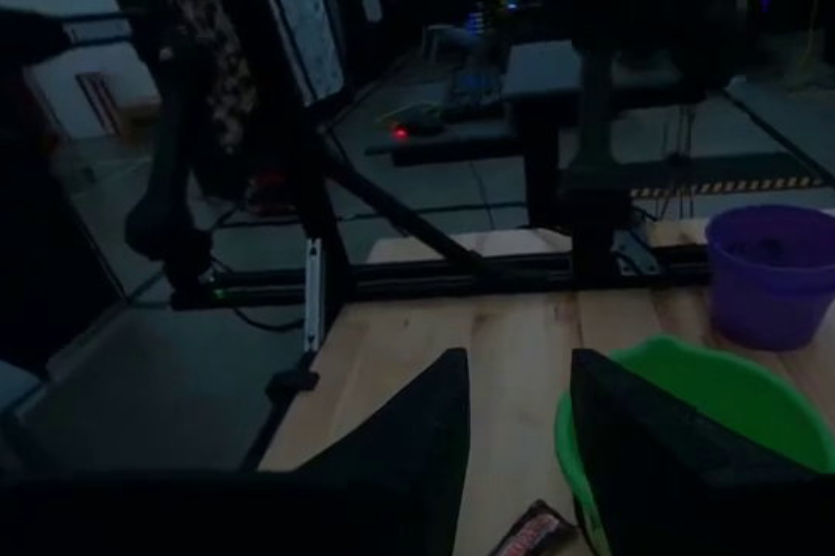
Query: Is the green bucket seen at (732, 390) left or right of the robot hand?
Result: right
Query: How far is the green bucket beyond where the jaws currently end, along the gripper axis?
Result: approximately 242 mm
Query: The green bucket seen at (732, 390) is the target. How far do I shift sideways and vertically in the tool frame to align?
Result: right 190 mm, down 161 mm
